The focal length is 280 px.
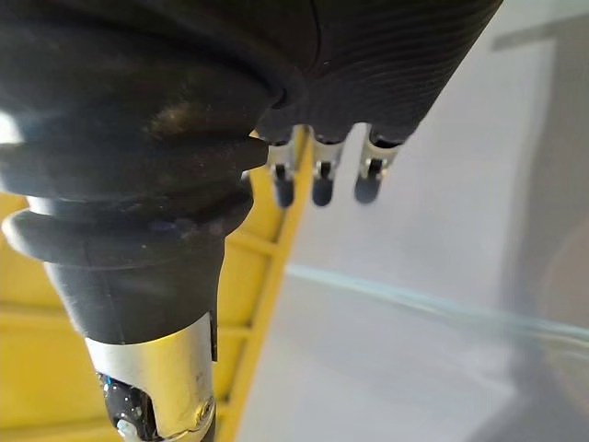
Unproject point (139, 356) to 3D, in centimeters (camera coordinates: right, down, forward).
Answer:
(-3.9, 3.2, 7.3)

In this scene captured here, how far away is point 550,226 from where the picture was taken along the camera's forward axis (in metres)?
0.61

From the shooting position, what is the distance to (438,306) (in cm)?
71.2

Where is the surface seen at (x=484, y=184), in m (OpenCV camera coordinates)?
(0.494, -0.122, 0.710)

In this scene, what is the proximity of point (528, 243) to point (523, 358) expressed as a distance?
0.810 ft

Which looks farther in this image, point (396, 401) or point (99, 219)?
point (396, 401)

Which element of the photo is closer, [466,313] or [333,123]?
[333,123]

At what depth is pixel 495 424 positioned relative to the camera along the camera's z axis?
58.6 centimetres

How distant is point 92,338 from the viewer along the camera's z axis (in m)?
0.07

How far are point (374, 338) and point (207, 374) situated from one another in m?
0.80

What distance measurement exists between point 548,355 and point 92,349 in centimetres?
78.2

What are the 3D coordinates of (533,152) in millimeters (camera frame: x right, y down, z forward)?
(576, -191, 660)

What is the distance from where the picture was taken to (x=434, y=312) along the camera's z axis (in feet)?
2.34

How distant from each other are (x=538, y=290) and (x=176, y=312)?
0.77 meters

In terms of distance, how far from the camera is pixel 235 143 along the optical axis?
63 millimetres

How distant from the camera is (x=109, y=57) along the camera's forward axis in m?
0.04

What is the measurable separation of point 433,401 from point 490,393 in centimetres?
12.5

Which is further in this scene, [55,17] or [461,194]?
[461,194]

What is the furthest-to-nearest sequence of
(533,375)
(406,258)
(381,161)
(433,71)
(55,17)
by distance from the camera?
1. (406,258)
2. (533,375)
3. (381,161)
4. (433,71)
5. (55,17)

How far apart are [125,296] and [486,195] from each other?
83.5 centimetres

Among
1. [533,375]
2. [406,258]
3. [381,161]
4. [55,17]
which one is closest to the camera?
[55,17]

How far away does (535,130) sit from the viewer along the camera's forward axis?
0.67m

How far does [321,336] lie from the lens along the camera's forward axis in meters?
0.91
